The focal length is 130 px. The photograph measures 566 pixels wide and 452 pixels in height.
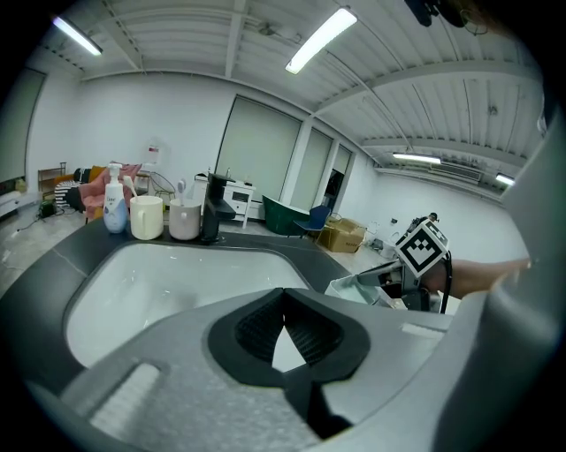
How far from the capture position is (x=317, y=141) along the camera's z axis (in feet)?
9.980

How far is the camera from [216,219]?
33.8cm

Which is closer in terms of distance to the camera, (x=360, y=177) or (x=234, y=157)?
(x=234, y=157)

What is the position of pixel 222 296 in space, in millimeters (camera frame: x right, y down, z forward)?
(-116, 136, 224)

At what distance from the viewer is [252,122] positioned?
233.8 cm

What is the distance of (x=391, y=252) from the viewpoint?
9.723 feet

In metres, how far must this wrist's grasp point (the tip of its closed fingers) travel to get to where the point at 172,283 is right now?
0.250

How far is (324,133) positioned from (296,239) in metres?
3.573

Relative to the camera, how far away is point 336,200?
12.980ft

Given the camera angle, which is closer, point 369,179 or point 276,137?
point 276,137

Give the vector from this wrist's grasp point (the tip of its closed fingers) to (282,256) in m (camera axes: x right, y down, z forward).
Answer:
(-0.010, 0.042, 0.286)

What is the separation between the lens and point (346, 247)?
8.688 ft

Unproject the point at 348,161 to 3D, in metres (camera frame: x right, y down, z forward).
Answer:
(1.954, -1.909, 3.584)

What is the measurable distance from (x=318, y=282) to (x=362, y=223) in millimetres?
5019

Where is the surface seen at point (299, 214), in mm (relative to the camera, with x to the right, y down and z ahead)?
(303, -206, 2496)

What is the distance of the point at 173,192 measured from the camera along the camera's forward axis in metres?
2.020

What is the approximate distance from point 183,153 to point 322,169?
3.234 metres

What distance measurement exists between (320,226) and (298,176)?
155.8 centimetres

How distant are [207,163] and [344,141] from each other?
347.0 cm

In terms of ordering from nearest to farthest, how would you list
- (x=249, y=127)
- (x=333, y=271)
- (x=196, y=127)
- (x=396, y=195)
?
(x=333, y=271) < (x=196, y=127) < (x=249, y=127) < (x=396, y=195)

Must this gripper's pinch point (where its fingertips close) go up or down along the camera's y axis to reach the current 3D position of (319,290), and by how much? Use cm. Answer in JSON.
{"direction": "down", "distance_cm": 9.7}

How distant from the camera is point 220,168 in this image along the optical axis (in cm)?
243.1

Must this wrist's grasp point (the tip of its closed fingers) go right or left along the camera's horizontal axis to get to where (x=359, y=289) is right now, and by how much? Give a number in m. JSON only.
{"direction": "right", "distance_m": 0.172}

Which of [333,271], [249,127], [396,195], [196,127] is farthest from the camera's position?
[396,195]

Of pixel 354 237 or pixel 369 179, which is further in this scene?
pixel 369 179

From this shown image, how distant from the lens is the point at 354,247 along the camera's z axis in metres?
2.728

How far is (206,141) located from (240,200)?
52.50 inches
